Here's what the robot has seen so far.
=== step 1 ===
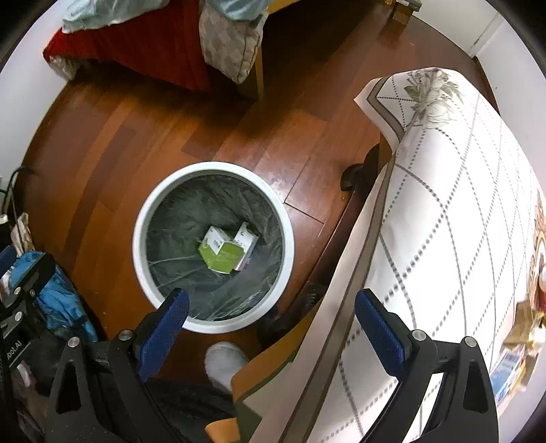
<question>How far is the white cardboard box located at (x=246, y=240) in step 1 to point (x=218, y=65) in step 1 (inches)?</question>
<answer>17.4</answer>
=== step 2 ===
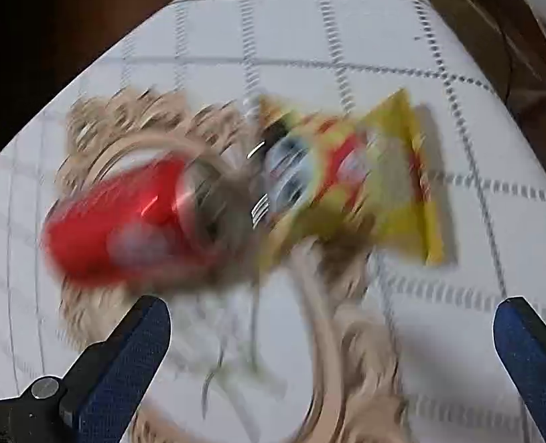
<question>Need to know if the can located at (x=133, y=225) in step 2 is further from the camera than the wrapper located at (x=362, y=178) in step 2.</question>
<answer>Yes</answer>
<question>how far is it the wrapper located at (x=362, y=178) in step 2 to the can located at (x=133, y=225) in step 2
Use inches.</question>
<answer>4.2</answer>
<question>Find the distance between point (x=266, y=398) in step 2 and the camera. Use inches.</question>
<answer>8.4</answer>
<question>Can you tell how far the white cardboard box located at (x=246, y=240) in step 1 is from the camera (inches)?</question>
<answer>19.7</answer>
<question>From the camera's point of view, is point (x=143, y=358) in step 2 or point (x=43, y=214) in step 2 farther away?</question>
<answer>point (x=43, y=214) in step 2</answer>
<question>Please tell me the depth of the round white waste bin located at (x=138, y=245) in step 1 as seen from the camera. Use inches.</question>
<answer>11.1</answer>
